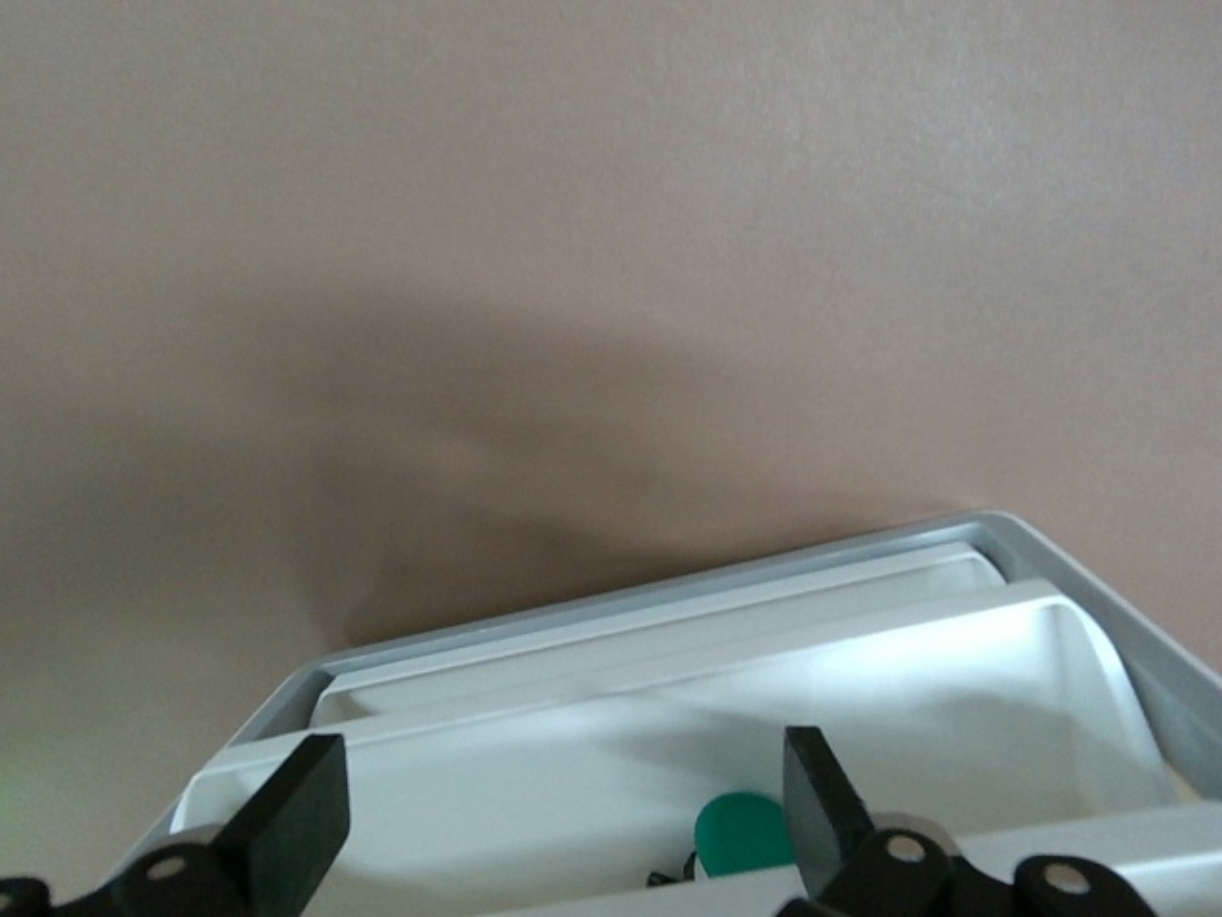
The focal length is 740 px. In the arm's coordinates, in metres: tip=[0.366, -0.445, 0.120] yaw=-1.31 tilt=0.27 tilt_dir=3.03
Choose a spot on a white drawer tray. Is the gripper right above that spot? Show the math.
White drawer tray: pixel (631, 669)
Going straight down, the gripper lands at: (621, 521)
Gap right in the image ≈ 0.010 m
Gap up in the image ≈ -0.007 m
Image right, in the arm's axes = (cos(yaw), sin(yaw)) = (cos(-1.31), sin(-1.31)) = (0.258, -0.966)
Image up, in the arm's axes = (-sin(yaw), cos(yaw)) = (0.966, 0.258)
Move = gap right × image right + gap up × image up = 0.010 × (0.258, -0.966) + (-0.007) × (0.966, 0.258) = (-0.004, -0.011) m
Target = tip + move = (0.366, -0.445) + (-0.004, -0.011) = (0.362, -0.456) m
Distance to move = √((-0.004)² + (-0.011)²) = 0.012 m
Lined up (within 0.02 m)? 0.012 < 0.02, so yes
